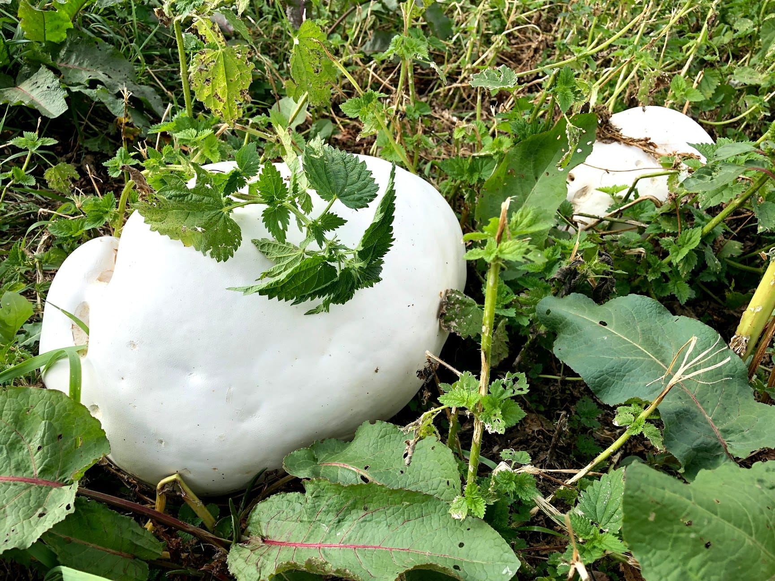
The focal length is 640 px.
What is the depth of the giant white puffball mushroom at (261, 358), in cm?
48.5
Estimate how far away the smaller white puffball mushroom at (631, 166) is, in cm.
70.0
